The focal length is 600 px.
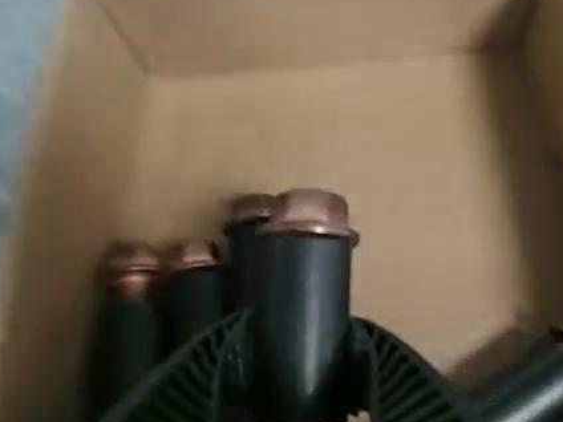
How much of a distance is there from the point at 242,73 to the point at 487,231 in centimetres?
10.8

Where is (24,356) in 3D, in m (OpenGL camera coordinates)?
(-0.059, -0.034, -0.145)

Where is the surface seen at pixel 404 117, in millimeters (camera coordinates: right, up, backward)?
(43, 33, -209)

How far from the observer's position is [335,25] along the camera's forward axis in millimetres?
205

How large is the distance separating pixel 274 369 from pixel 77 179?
0.090 metres

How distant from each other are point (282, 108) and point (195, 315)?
87 millimetres

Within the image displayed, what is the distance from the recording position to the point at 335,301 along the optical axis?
119mm

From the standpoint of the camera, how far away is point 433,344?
0.171 metres

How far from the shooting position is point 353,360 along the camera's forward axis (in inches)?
4.64

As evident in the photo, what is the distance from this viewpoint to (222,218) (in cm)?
20.1

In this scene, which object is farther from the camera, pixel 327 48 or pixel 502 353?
pixel 327 48

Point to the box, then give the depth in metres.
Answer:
(332, 150), 0.207 metres

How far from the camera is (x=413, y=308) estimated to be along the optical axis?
6.98 inches

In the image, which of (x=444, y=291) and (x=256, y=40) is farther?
(x=256, y=40)

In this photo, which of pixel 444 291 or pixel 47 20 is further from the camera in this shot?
pixel 47 20

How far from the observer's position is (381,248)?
18.8 centimetres

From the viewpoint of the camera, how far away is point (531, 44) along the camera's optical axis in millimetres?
205
